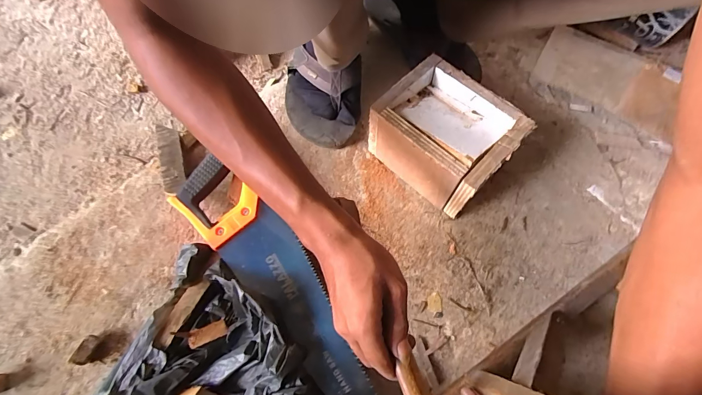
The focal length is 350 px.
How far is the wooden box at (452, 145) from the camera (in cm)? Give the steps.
Edge pixels: (393, 85), (496, 171)
Physical size ≈ 17.9 cm
Size in the image = √((496 − 393)² + (171 − 85)²) = 134 px
Distance = focal length × physical size / size in the image = 350 × 17.9 / 134 = 46.8 cm
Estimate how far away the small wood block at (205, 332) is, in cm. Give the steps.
Edge pixels: (187, 342), (226, 326)
Physical size ≈ 4.8 cm
Size in the image = √((226 − 187)² + (342 − 326)²) = 42 px
Distance = focal length × physical size / size in the image = 350 × 4.8 / 42 = 40.0 cm
